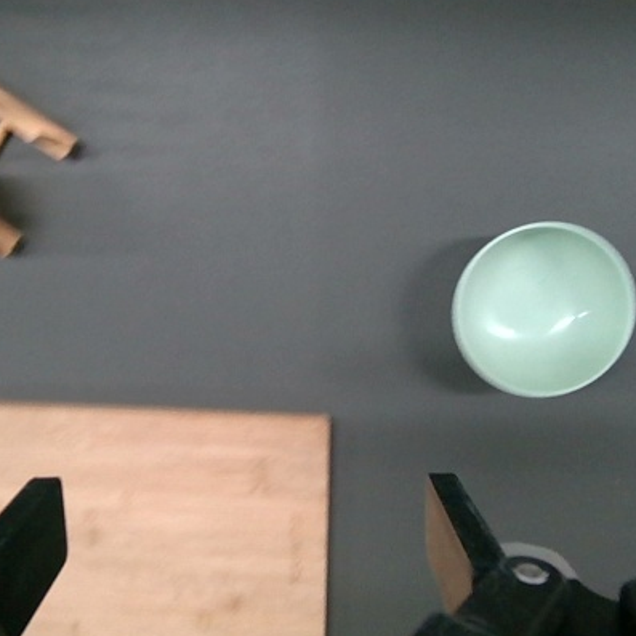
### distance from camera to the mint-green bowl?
about 51.9 centimeters

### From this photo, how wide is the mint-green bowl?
about 13.7 centimeters

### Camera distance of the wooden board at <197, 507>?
about 55.6 centimeters

